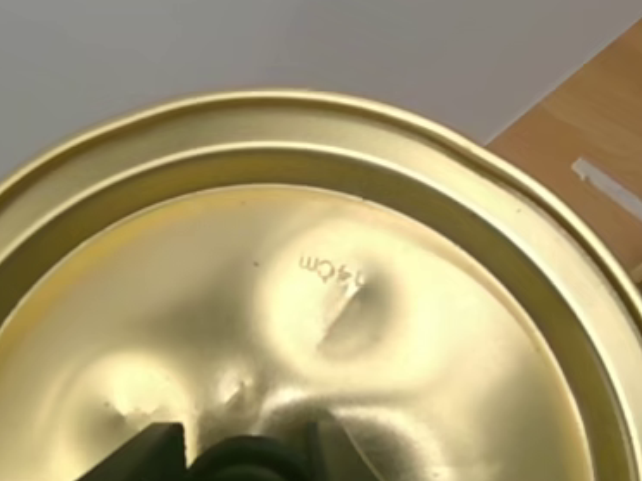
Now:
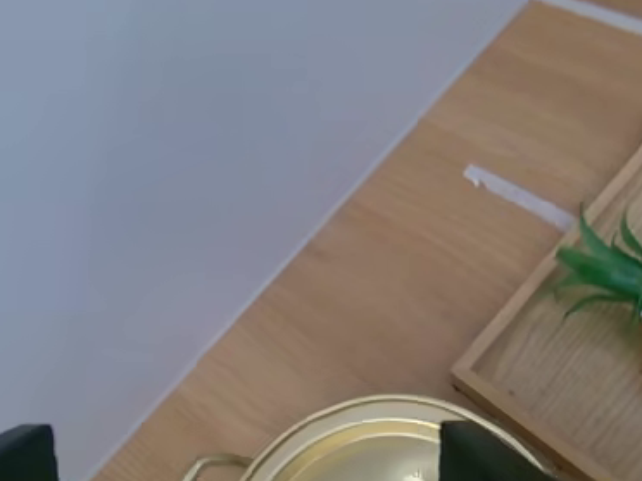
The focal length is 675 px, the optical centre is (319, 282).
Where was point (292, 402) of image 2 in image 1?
hidden
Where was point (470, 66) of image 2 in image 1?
[595, 58]
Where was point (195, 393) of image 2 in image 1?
hidden
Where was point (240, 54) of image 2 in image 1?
[388, 26]
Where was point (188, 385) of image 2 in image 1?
hidden
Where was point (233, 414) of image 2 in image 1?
hidden
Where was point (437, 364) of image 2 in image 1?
hidden
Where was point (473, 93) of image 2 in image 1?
[594, 87]
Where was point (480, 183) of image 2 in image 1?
[586, 178]
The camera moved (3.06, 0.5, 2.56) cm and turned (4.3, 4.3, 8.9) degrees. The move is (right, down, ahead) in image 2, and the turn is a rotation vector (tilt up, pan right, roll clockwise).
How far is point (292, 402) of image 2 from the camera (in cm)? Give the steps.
Same point in image 1: hidden, so can't triangulate
Estimated depth ~ 43.2 cm
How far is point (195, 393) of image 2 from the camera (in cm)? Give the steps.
Same point in image 1: hidden, so can't triangulate
Estimated depth ~ 45.4 cm
